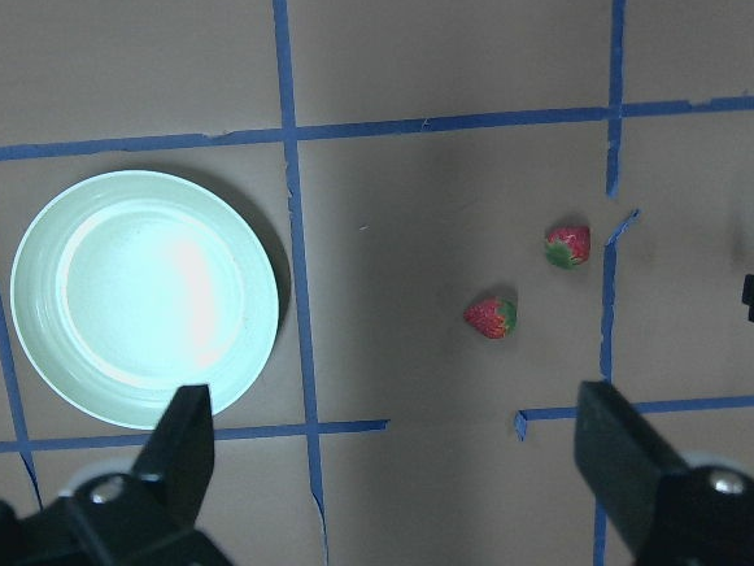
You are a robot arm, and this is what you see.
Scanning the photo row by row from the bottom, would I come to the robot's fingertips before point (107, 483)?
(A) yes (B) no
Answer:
B
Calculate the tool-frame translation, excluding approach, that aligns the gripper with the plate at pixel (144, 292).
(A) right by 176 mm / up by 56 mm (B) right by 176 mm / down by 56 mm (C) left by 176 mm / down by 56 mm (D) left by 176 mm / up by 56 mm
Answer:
C
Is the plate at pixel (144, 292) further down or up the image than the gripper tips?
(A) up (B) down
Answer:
A
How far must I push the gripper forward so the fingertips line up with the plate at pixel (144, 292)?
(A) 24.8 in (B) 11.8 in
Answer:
B
